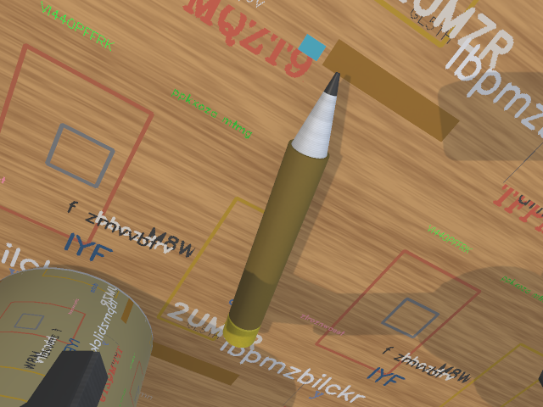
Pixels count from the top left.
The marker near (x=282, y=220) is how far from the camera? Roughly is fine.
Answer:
Approximately 0.15m
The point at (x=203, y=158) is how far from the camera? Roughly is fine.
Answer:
Approximately 0.16m
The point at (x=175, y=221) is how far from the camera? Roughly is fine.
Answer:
Approximately 0.17m
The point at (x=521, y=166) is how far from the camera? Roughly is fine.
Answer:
Approximately 0.16m
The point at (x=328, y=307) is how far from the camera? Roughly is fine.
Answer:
Approximately 0.19m
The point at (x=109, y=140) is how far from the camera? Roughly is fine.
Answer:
Approximately 0.15m
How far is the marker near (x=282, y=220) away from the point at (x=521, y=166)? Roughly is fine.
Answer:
Approximately 0.09m
